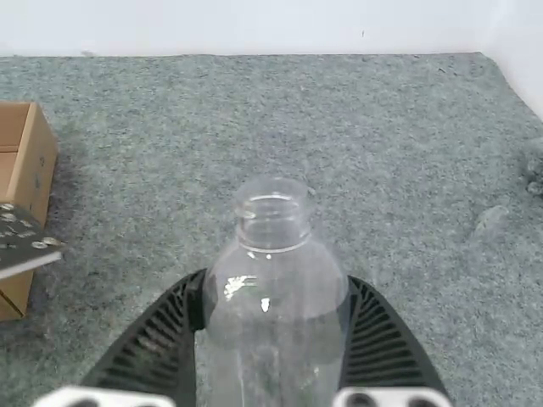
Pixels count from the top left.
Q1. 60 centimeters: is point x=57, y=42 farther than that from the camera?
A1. No

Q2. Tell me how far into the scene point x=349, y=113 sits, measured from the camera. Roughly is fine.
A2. 44 centimeters

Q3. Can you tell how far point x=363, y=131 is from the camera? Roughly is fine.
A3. 42 centimeters

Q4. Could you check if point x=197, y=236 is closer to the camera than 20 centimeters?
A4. No

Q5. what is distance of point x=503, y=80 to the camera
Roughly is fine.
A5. 54 centimeters

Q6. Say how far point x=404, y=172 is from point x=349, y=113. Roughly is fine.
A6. 10 centimeters

